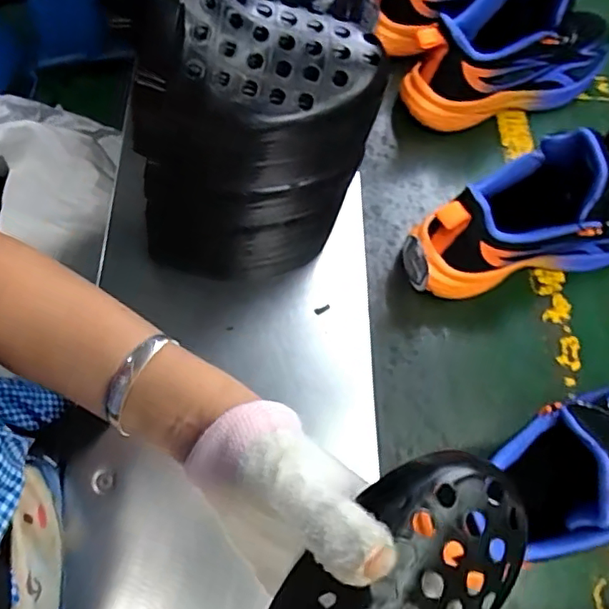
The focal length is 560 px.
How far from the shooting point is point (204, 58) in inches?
12.31

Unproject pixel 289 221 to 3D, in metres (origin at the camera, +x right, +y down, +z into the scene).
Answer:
(-0.013, -0.064, 0.432)

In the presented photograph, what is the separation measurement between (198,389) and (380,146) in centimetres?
40.4

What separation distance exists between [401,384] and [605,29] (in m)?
0.47

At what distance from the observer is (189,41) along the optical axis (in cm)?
30.1

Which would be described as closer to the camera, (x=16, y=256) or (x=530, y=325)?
(x=16, y=256)

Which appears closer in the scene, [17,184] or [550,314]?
[550,314]

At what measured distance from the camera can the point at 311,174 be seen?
15.15 inches

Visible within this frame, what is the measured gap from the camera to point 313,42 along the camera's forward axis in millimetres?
334

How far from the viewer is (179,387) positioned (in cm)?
28.4

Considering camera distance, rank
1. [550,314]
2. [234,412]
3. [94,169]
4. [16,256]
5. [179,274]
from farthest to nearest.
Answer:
[94,169]
[550,314]
[179,274]
[16,256]
[234,412]

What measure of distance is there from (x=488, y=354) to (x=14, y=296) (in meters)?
0.40

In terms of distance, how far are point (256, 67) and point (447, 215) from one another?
193mm

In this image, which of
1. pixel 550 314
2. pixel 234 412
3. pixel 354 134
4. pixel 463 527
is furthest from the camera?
pixel 550 314

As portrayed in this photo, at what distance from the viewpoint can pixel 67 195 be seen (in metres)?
0.67

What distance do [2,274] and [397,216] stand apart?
1.241 ft

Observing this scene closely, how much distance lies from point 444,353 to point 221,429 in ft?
0.99

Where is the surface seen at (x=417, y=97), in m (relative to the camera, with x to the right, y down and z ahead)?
(0.115, -0.215, 0.591)

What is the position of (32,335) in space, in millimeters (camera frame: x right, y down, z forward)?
(-156, 18, 302)

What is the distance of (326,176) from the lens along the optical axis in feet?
1.29

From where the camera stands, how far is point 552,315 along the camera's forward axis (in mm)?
541

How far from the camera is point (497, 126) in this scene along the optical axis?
629mm
